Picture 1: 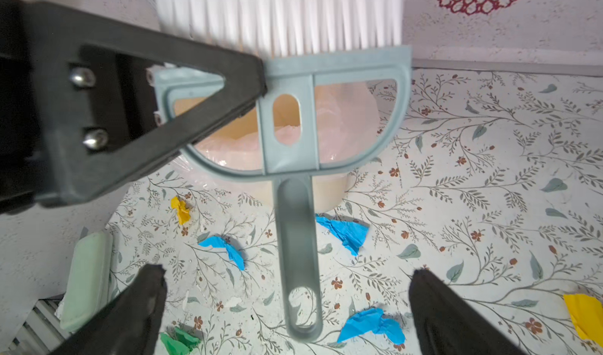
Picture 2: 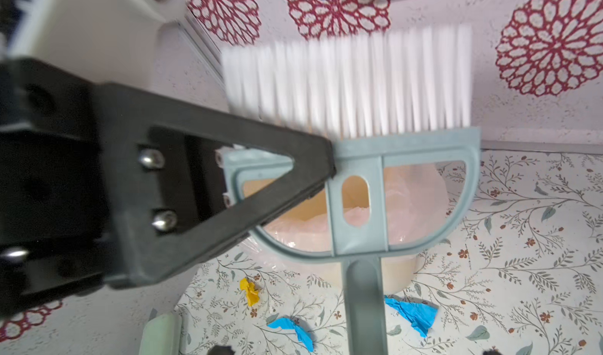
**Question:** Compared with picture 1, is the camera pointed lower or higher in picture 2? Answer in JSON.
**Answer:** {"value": "higher"}

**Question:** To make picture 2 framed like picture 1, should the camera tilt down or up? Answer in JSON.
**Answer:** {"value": "down"}

